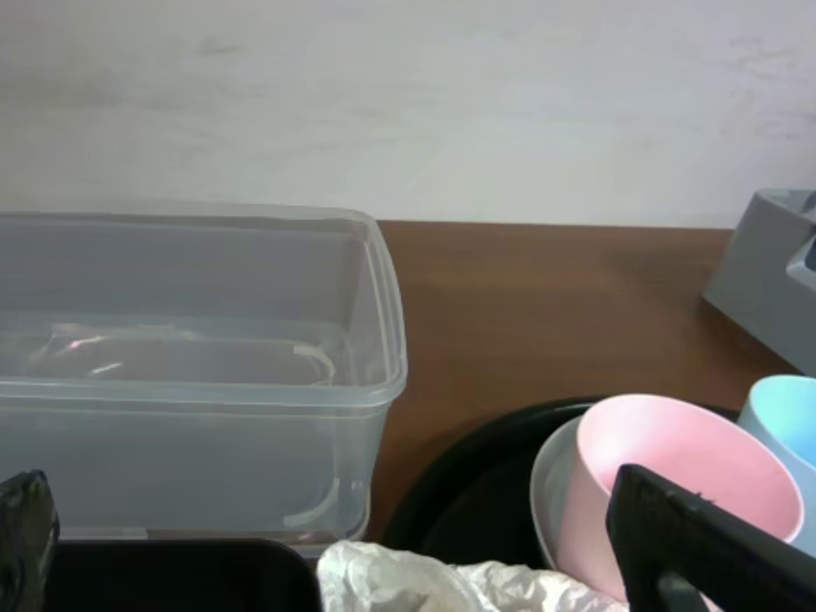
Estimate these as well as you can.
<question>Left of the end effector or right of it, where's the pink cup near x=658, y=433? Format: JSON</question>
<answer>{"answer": "right"}</answer>
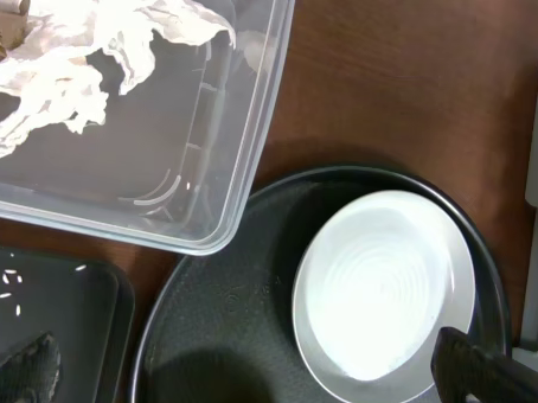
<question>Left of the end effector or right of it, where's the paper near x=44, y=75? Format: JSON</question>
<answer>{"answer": "left"}</answer>
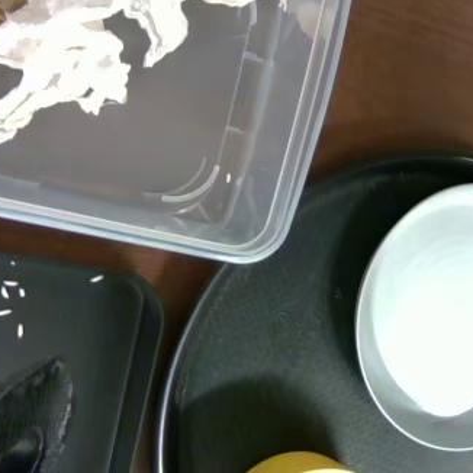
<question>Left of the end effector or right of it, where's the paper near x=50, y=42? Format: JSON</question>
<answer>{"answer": "left"}</answer>
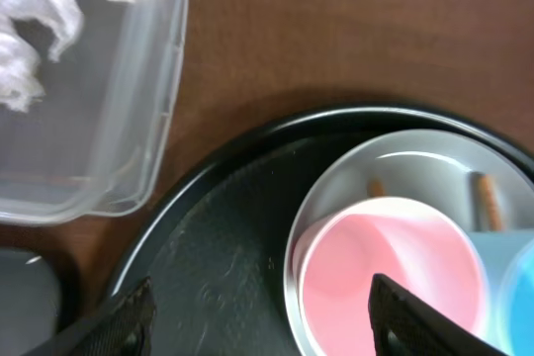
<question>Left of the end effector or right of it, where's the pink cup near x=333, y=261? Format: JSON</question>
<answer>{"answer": "right"}</answer>
